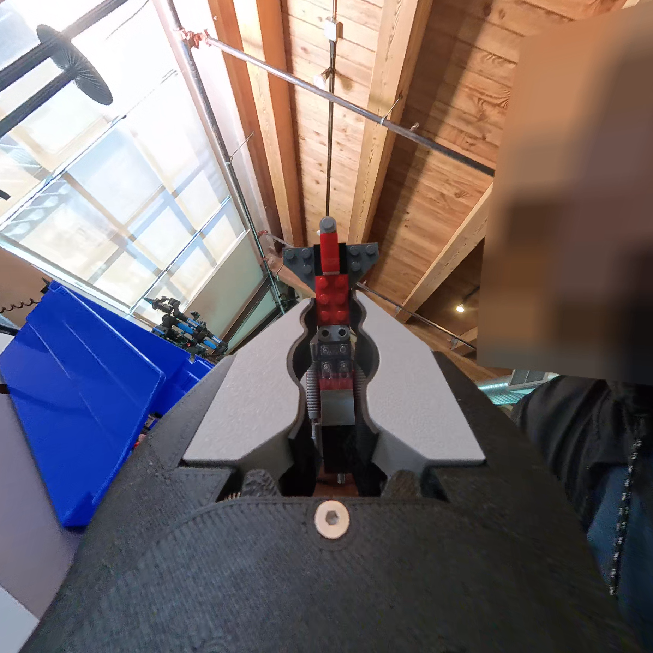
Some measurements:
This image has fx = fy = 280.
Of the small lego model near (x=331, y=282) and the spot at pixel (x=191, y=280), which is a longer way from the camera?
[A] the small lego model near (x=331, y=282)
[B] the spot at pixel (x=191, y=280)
[B]
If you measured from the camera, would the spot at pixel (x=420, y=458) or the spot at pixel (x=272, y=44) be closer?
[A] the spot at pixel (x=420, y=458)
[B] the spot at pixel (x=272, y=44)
[A]
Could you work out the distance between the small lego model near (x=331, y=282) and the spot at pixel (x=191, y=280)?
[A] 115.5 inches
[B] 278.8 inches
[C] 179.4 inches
[C]
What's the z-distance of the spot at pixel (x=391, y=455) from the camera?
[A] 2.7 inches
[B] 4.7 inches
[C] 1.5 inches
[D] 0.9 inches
[A]
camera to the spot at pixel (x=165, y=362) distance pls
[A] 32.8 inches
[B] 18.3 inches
[B]
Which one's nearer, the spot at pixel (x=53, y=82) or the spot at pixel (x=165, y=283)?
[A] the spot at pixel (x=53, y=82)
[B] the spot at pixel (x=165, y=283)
[A]
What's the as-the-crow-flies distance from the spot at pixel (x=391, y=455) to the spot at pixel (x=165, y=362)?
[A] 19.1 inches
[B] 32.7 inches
[A]
